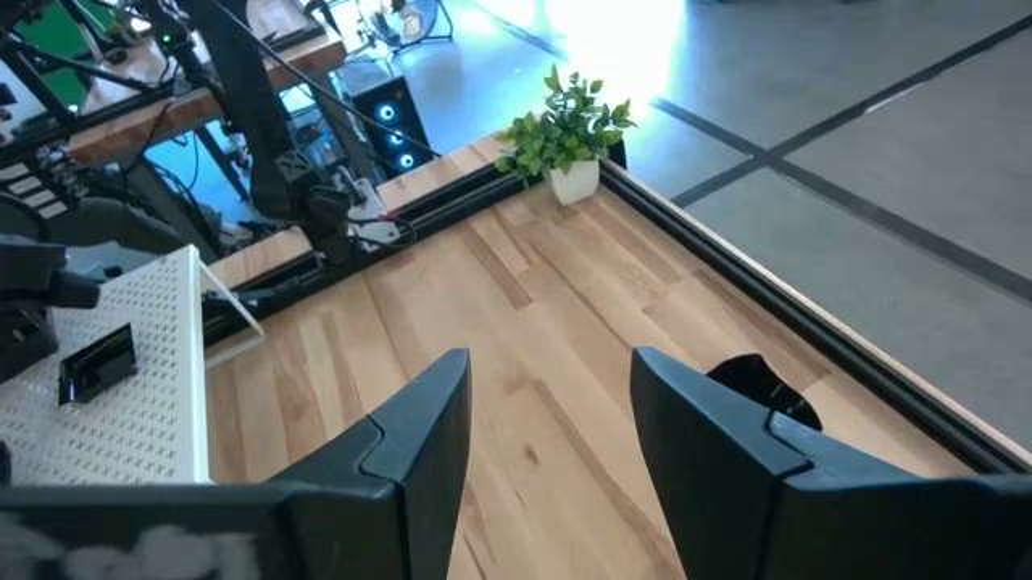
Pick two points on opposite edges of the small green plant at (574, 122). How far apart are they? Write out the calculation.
True size: about 14.3 cm
Edge pixels: (535, 175), (602, 86)
Apparent size = sqrt((602 - 535)^2 + (175 - 86)^2) = 111 px
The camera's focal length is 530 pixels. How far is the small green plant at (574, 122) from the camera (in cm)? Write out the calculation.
Distance from the camera = focal length * true size / apparent size = 530 * 14.3 / 111 = 68.3 cm
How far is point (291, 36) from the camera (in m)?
1.567
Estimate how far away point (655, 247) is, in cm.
62.6
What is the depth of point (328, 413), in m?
0.563
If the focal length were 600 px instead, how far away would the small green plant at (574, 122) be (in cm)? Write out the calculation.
Distance from the camera = focal length * true size / apparent size = 600 * 14.3 / 111 = 77.3 cm
